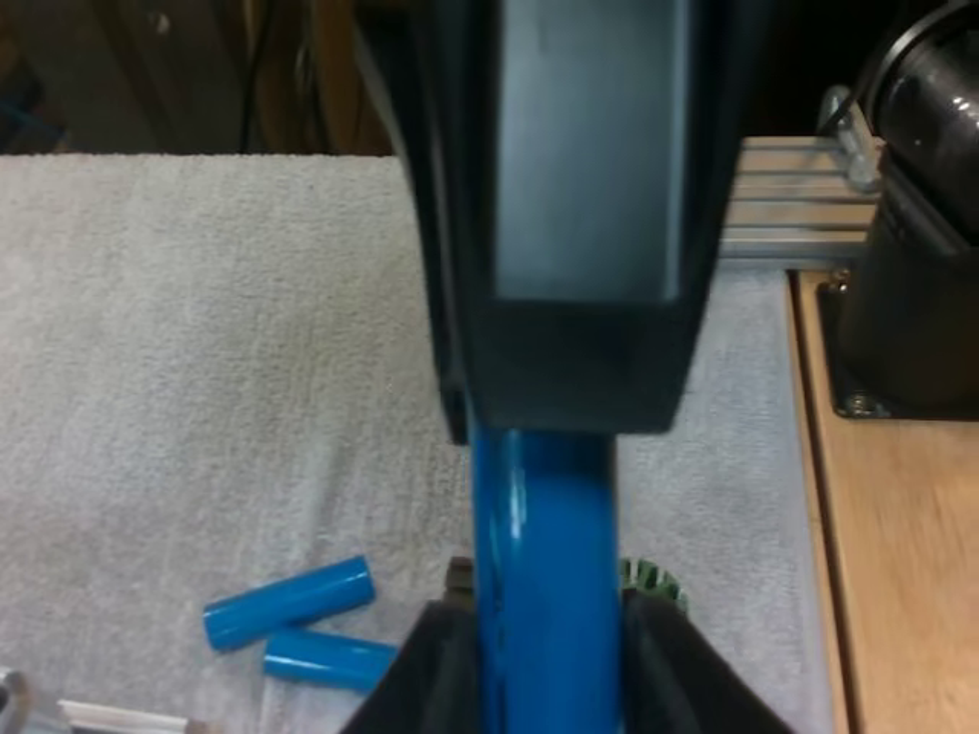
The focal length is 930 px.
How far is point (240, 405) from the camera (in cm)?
44.2
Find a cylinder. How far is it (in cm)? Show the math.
Location: (545, 535)
Edge pixels: (476, 581), (616, 577)
Size in pixels = sqrt((616 - 476)^2 + (581 - 577)^2) = 140 px
True size: about 1.5 cm
Distance = focal length * true size / size in pixels = 930 * 1.5 / 140 = 10.0 cm
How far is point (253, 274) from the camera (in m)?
0.49
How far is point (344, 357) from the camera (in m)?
0.46
